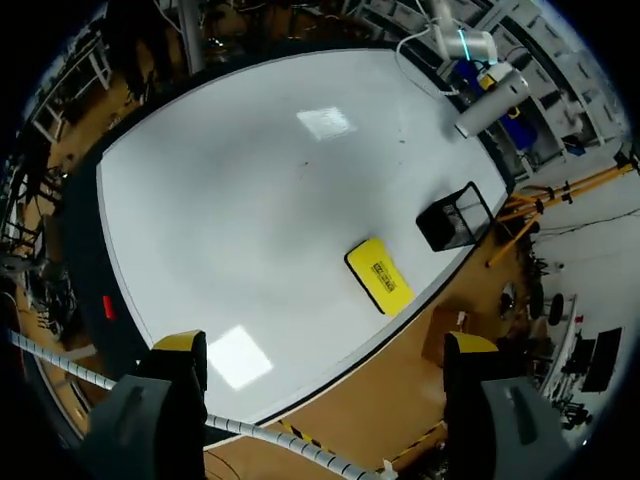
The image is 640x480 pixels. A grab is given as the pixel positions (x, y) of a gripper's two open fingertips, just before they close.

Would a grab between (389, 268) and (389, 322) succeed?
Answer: No

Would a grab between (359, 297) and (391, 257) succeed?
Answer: Yes

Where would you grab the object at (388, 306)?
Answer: [[351, 290], [391, 252]]

